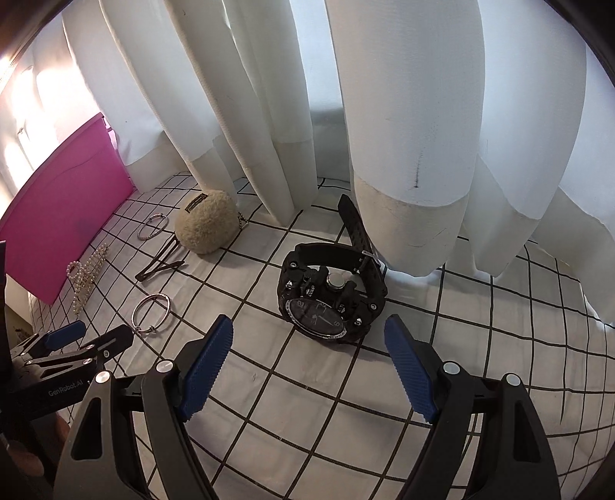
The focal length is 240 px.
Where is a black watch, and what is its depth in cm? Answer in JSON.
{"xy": [332, 296], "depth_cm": 12.3}
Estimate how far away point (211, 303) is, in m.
0.187
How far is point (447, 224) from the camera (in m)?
0.121
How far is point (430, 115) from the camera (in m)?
0.074
